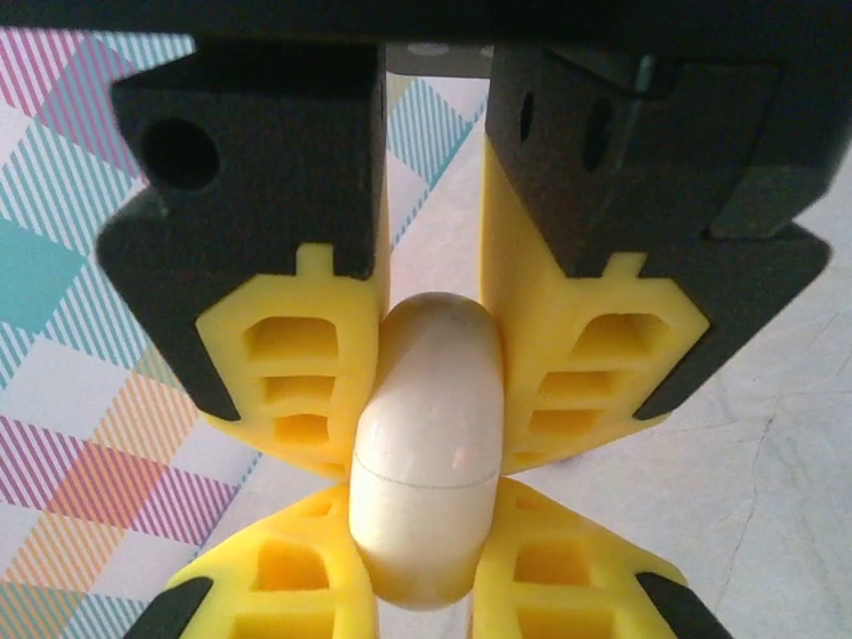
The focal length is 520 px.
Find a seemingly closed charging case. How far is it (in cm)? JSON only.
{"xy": [426, 481], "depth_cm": 6.3}
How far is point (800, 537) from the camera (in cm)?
22.6
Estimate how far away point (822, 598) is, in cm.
21.2
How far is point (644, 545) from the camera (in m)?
0.269
